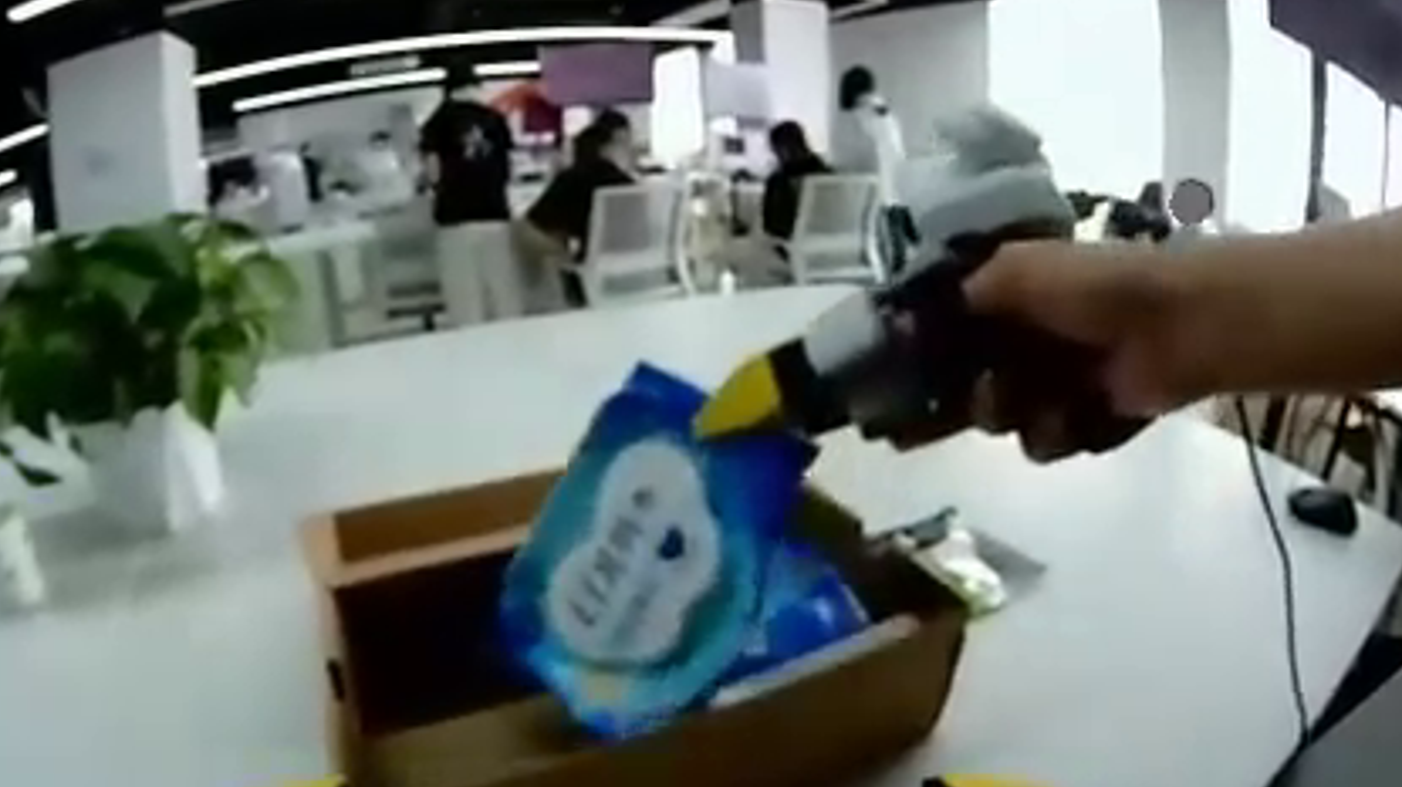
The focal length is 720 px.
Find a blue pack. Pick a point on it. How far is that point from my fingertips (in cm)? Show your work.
Where the fingertips would meet: at (632, 744), depth ≈ 12.4 cm
Blue pack: at (633, 592), depth ≈ 31.5 cm
Ahead = object depth - fingertip depth = 31.5 - 12.4 = 19.1 cm
Right of the fingertips ≈ -0.3 cm
Down from the fingertips ≈ 0.5 cm
Distance = √(ahead² + right² + down²) = √(19.1² + (-0.3)² + 0.5²) = 19.1 cm
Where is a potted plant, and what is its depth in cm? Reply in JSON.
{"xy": [116, 383], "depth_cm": 47.3}
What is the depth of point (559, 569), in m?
0.33
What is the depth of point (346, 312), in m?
3.46
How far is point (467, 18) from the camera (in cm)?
580.8
